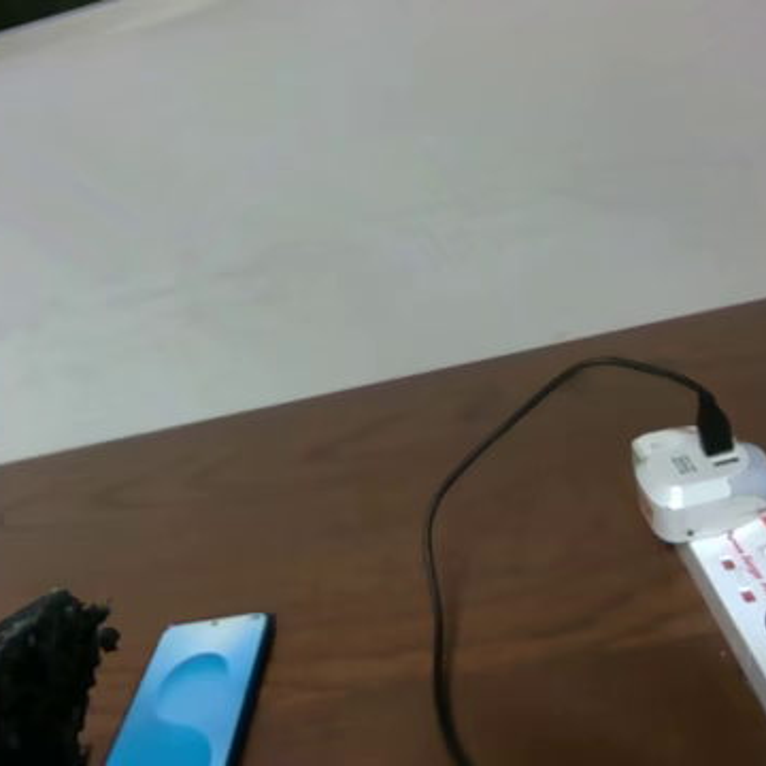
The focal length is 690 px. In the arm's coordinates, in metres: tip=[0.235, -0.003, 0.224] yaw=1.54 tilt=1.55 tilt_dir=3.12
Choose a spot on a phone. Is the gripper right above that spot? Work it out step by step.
Phone: pixel (184, 730)
Going straight down, the gripper lands: below the image
Offset right in the image ≈ -0.167 m
Offset up in the image ≈ 0.170 m
Image right, in the arm's axes = (cos(yaw), sin(yaw)) = (cos(1.54), sin(1.54)) = (0.031, 1.000)
Image up, in the arm's axes = (-sin(yaw), cos(yaw)) = (-1.000, 0.031)
Move = offset right × image right + offset up × image up = -0.167 × (0.031, 1.000) + 0.170 × (-1.000, 0.031) = (-0.175, -0.162) m
New position = tip + move = (0.235, -0.003) + (-0.175, -0.162) = (0.060, -0.165) m
Distance to move = √((-0.175)² + (-0.162)²) = 0.238 m
Lined up (within 0.02 m)? 0.238 ≥ 0.02, so no
